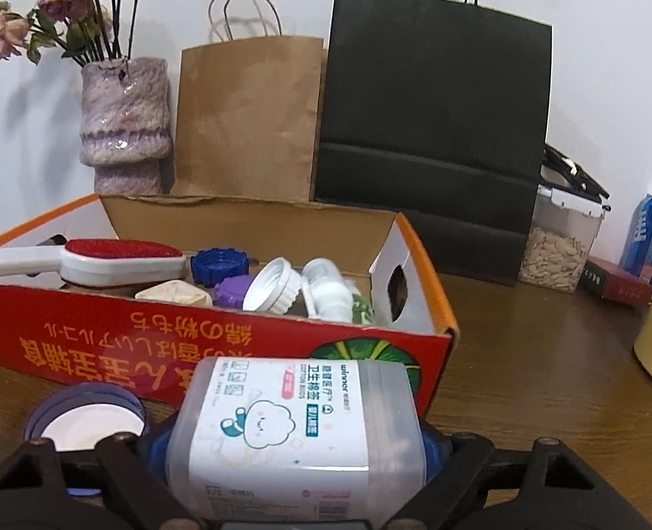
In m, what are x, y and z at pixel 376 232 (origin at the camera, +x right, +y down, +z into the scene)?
(0.049, -0.031, 0.373)

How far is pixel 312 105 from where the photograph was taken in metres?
0.446

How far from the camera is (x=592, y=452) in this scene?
0.596 ft

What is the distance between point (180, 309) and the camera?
15.8cm

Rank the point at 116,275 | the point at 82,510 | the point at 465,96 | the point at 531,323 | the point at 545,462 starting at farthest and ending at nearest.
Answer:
1. the point at 465,96
2. the point at 531,323
3. the point at 116,275
4. the point at 545,462
5. the point at 82,510

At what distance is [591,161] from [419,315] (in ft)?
1.573

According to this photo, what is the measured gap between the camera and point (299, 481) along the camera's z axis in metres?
0.082

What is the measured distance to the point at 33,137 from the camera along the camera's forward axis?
1.857 ft

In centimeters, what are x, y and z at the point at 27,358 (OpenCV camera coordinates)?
(-18.5, 5.1, 18.3)

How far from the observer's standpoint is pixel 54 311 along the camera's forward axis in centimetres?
16.5

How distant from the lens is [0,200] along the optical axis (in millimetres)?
622

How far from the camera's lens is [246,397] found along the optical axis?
0.098m

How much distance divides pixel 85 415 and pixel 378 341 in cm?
15.8

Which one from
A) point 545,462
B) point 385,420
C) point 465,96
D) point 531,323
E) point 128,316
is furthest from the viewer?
point 465,96

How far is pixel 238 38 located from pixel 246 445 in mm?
555

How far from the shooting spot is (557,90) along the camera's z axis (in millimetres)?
446

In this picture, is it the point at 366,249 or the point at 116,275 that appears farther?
the point at 366,249

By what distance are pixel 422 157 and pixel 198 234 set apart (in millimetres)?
253

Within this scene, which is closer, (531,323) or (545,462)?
(545,462)

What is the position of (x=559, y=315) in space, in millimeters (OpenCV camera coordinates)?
(258, 46, 369)

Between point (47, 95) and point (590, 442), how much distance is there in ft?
2.905

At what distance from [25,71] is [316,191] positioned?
65.4 centimetres

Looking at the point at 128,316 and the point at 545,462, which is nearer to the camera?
the point at 545,462
